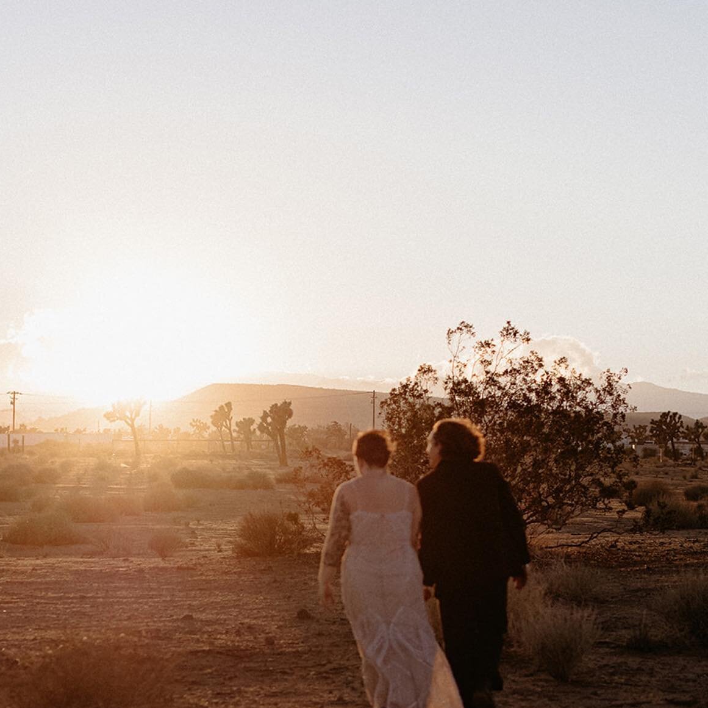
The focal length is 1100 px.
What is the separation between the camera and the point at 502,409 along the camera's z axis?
17.5m

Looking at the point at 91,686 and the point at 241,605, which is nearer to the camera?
the point at 91,686

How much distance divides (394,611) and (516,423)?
1056 centimetres

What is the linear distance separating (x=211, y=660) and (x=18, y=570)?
8538 mm

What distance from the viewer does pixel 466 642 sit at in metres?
7.50

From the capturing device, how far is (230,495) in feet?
139

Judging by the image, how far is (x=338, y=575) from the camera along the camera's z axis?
17.2 metres

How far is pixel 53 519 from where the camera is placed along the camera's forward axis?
25040 millimetres

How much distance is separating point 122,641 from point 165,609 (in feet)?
22.6

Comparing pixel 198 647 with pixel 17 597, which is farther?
pixel 17 597

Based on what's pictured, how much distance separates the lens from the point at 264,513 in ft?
69.0

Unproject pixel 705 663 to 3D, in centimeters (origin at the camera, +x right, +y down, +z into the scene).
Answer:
(329, 290, 1044)

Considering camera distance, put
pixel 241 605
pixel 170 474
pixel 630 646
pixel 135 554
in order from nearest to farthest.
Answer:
pixel 630 646 < pixel 241 605 < pixel 135 554 < pixel 170 474

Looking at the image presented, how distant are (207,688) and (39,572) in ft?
30.2

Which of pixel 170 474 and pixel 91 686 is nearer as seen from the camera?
pixel 91 686

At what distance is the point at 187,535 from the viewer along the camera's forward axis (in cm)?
2590

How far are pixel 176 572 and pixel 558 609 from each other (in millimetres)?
9025

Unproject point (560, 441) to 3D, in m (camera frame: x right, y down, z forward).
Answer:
(3.28, 1.40, 17.61)

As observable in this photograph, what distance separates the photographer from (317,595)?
50.5 ft

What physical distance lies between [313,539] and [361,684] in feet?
38.6

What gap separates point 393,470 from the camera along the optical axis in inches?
696

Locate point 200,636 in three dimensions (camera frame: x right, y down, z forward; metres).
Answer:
(-1.67, 3.09, 12.05)

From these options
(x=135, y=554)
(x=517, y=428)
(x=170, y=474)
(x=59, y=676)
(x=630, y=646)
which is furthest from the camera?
(x=170, y=474)
